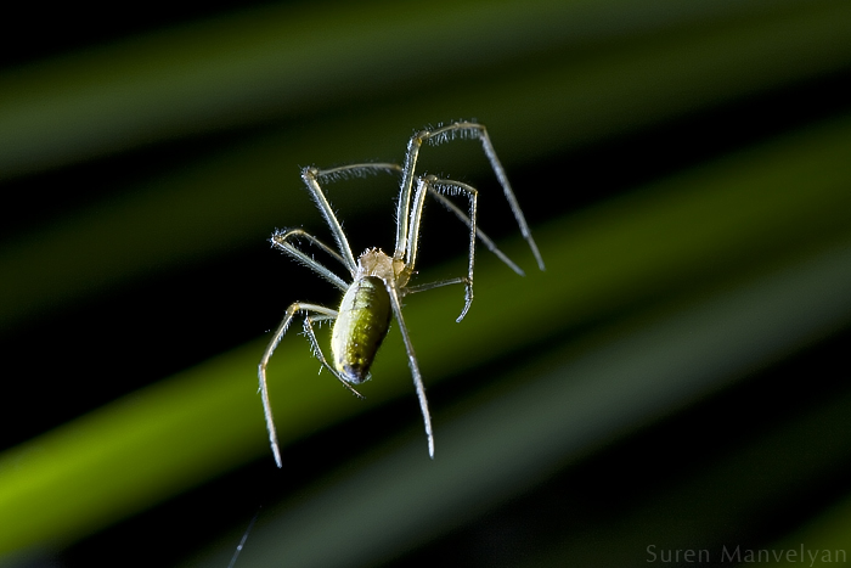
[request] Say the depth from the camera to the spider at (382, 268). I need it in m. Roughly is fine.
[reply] 0.05 m
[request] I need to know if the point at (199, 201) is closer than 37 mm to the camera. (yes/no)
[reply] no
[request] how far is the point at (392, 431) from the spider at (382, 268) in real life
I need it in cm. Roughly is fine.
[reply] 1 cm
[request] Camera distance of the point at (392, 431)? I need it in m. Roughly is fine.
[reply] 0.04 m
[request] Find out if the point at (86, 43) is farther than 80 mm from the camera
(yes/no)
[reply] no
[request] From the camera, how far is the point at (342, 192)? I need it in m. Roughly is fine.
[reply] 0.05 m
